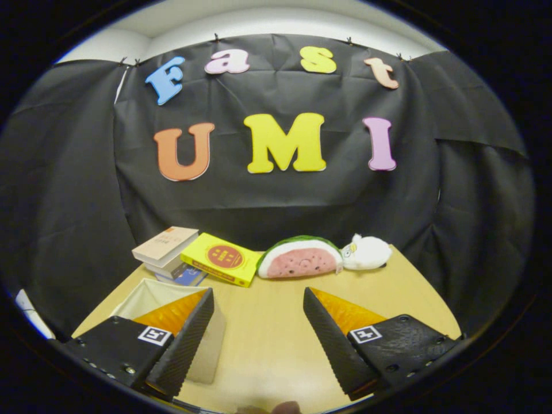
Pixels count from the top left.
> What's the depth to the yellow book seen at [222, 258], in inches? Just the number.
22.8
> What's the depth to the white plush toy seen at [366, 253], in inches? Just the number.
22.3
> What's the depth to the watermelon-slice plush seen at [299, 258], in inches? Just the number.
22.2
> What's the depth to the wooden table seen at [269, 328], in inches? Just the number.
14.3
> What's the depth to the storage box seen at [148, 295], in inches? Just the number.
12.5
